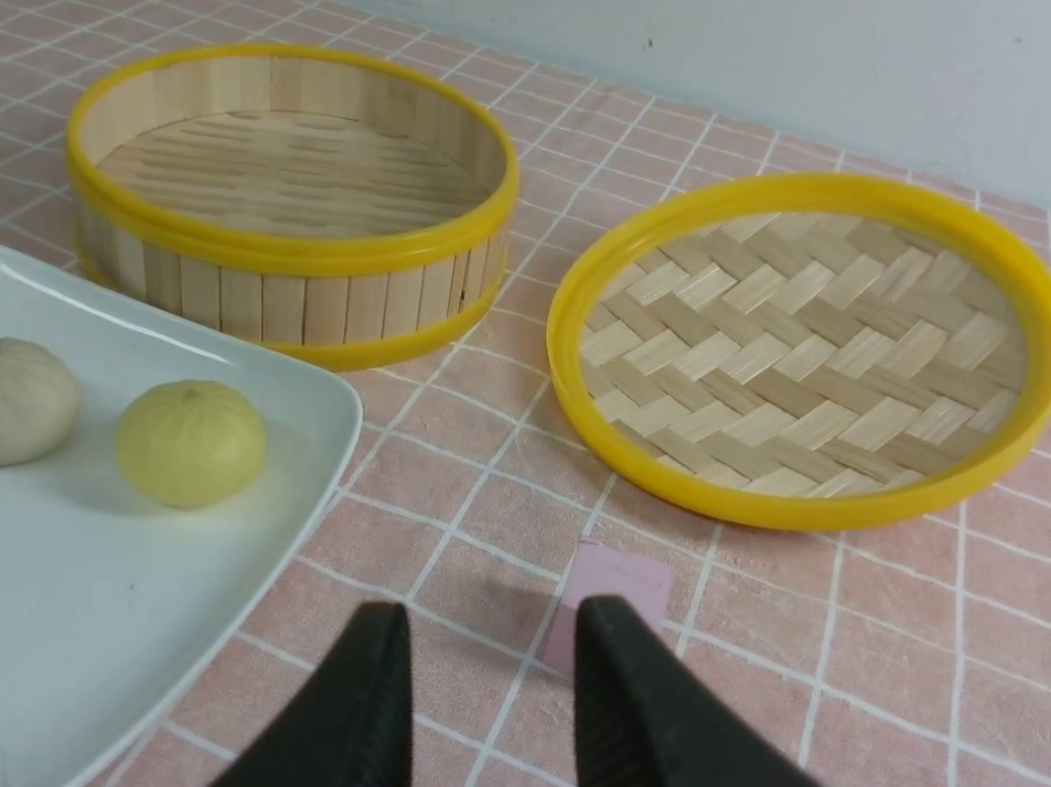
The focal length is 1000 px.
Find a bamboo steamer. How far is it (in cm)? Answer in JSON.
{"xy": [293, 178], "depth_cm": 54.9}
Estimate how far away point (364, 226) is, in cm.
52.1
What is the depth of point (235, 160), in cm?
55.7
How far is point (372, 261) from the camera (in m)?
0.436
